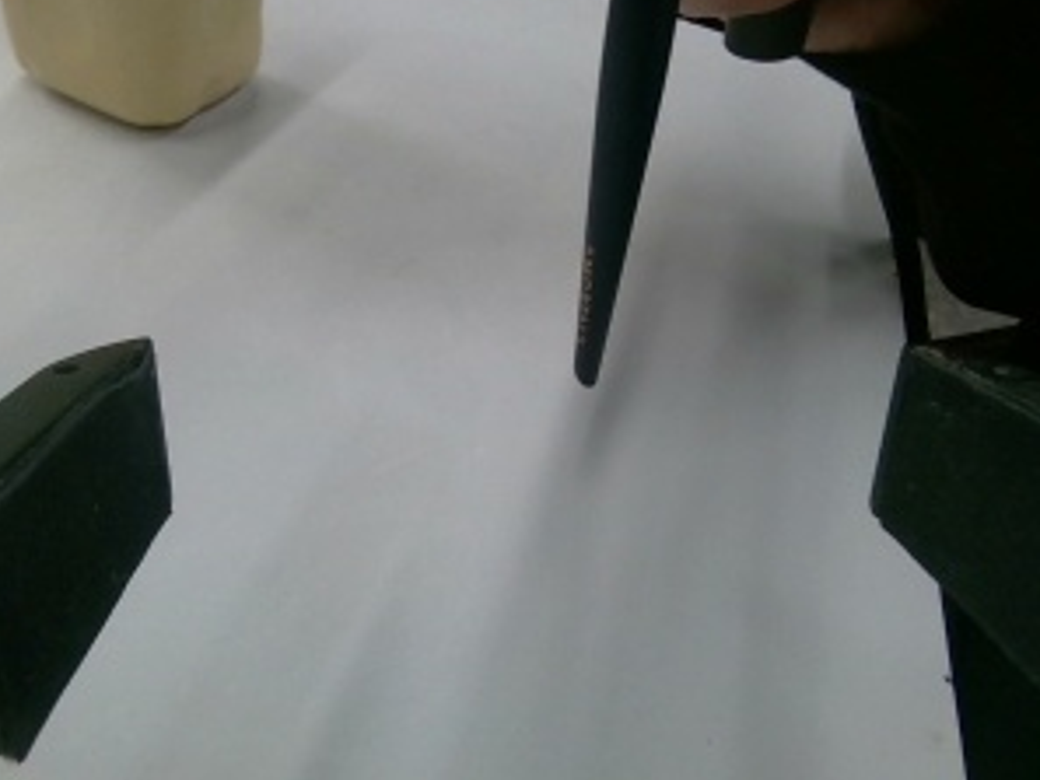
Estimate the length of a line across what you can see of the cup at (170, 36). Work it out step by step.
True size ≈ 9.7 cm
Edge pixels: (12, 36), (260, 36)
Apparent size = 260 - 12 = 248 px
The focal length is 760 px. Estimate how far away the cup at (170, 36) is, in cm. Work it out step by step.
Depth = focal length · true size / apparent size = 760 · 9.7 / 248 = 29.7 cm
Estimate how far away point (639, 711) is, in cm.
19.7
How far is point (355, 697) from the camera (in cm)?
18.7
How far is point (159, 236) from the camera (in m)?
0.278
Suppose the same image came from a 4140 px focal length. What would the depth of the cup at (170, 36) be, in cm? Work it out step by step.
Depth = focal length · true size / apparent size = 4140 · 9.7 / 248 = 161.9 cm
